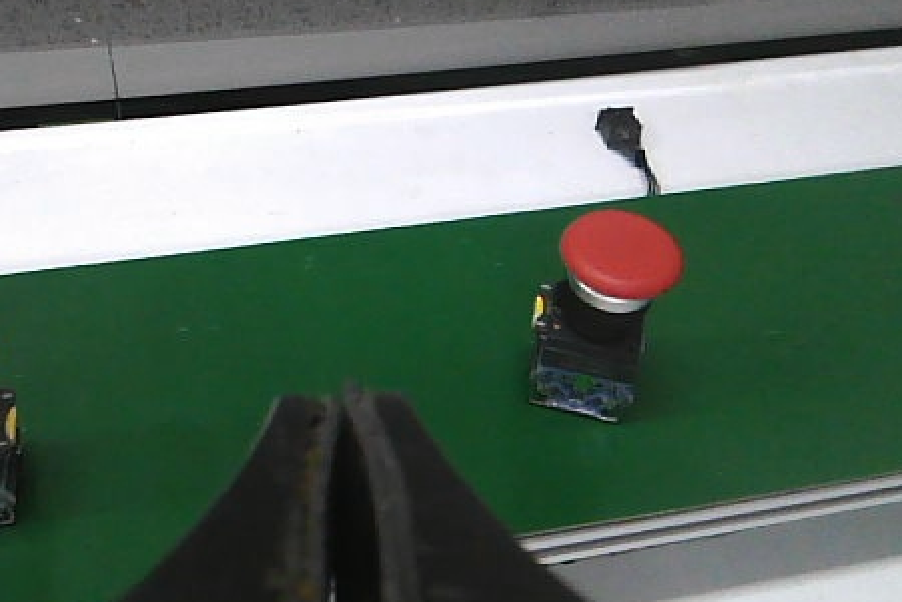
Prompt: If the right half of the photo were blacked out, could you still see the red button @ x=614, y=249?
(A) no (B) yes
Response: A

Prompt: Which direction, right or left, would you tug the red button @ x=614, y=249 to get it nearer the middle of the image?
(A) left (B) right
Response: A

